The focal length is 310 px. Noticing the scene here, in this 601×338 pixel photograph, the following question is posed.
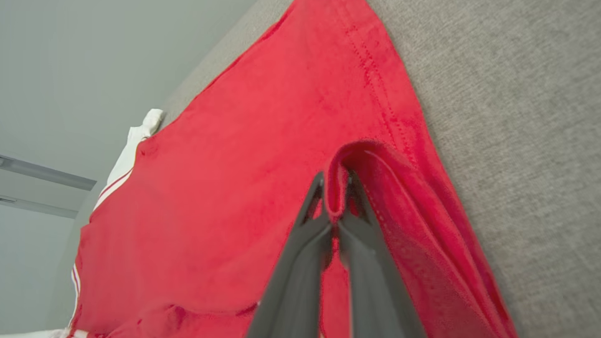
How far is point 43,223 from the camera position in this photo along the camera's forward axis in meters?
0.916

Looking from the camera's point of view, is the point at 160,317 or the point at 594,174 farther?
the point at 160,317

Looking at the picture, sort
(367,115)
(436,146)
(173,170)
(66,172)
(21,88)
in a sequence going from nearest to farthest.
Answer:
(436,146), (367,115), (173,170), (21,88), (66,172)

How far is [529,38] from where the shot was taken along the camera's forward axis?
10.5cm

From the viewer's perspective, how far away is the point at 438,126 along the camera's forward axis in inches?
4.72

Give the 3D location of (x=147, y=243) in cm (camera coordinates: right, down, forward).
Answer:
(-12.1, 5.9, 25.7)

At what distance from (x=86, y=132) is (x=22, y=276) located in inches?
15.65

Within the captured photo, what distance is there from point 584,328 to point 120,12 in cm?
77.4

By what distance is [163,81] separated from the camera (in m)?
0.762

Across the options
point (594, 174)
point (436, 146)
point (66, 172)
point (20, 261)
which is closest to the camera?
point (594, 174)

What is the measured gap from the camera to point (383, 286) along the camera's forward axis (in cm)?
6.4

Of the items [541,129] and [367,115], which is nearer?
[541,129]

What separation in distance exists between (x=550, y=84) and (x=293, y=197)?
0.118m

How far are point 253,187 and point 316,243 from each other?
112 millimetres

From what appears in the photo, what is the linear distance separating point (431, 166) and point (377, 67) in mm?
60

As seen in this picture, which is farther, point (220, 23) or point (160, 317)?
point (220, 23)

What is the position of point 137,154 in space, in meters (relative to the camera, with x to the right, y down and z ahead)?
(-0.171, -0.016, 0.337)

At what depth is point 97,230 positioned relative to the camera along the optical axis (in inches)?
14.43

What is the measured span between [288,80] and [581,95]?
14.8cm

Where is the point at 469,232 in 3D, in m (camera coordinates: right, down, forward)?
(0.056, 0.021, 0.099)

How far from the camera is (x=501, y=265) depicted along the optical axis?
94mm

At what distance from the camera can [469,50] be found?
120mm

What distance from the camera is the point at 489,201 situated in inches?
3.97
